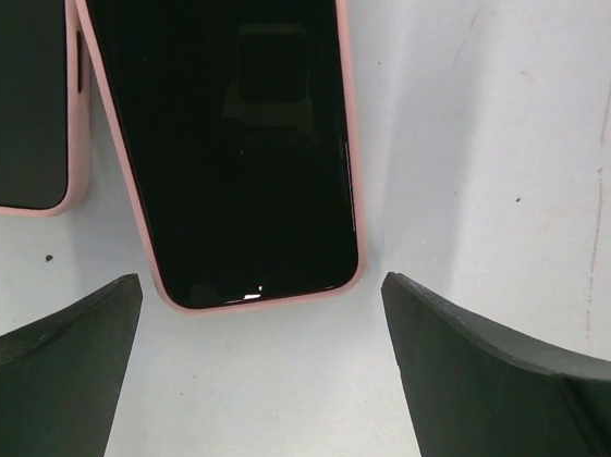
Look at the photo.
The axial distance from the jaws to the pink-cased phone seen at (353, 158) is 2.6 cm.
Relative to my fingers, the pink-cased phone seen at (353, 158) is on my right.
